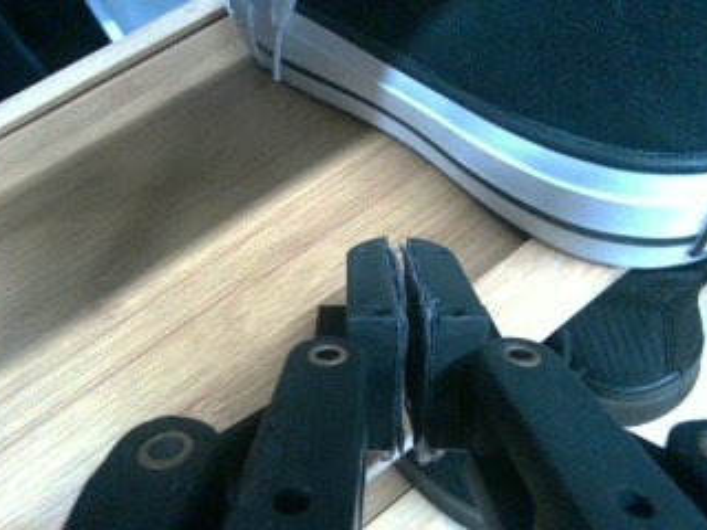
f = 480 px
nearest pick (the surface at (604, 336), the shelf at (135, 252)) ... shelf at (135, 252)
range to the white-soled shoe at (593, 122) (centimetres) ... 10.5
estimated depth of the surface at (149, 56) (centimetres) ... 22.3
closer to camera (the surface at (431, 107) vs the surface at (131, 199)) ... surface at (431, 107)
camera range gap the surface at (456, 188) over the surface at (686, 115) (centimetres) ... 5.0
straight-line distance the surface at (138, 358) to the shelf at (135, 252) (centimetres) ... 3.9
